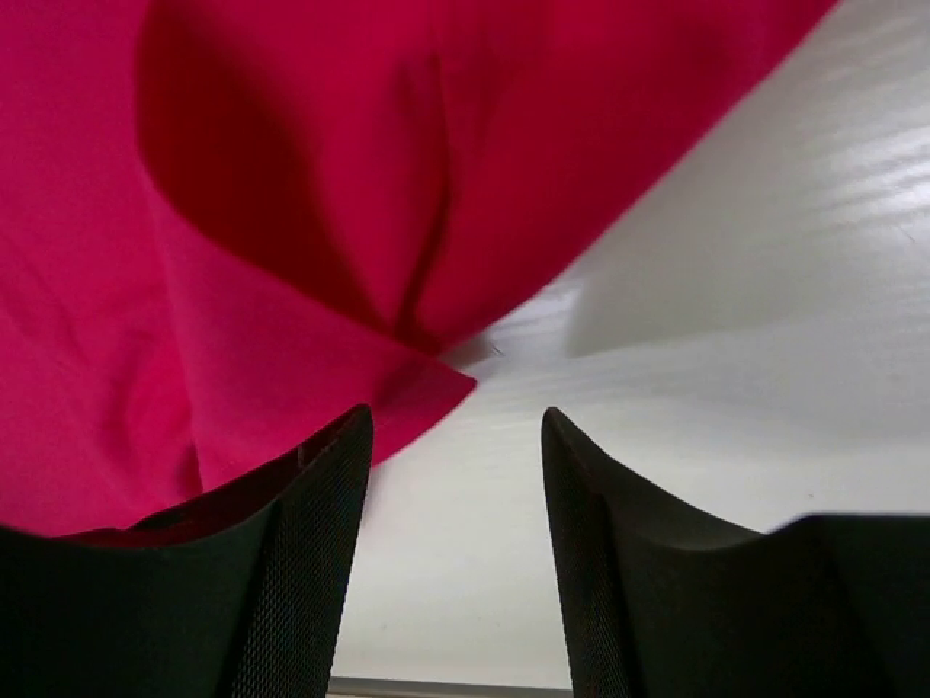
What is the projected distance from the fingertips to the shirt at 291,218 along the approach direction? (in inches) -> 1.5 in
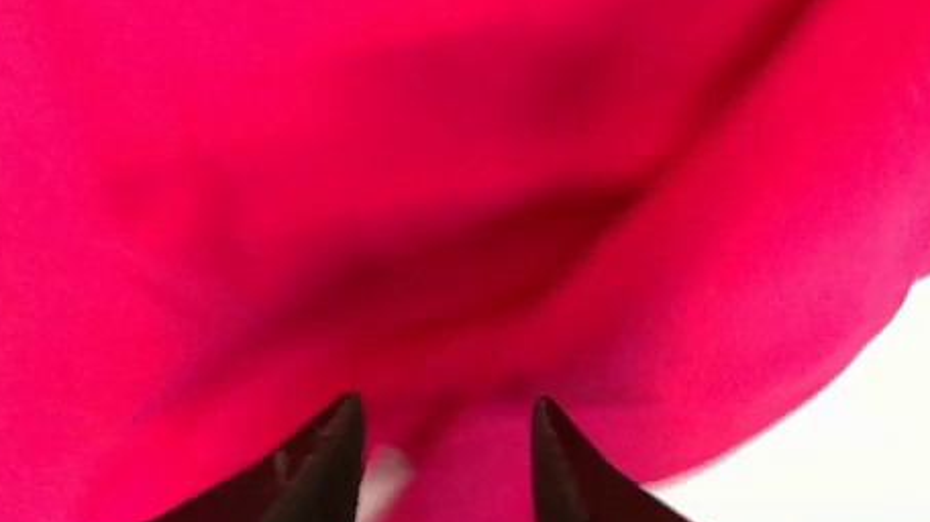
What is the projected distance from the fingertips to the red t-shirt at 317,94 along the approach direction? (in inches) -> 1.4 in
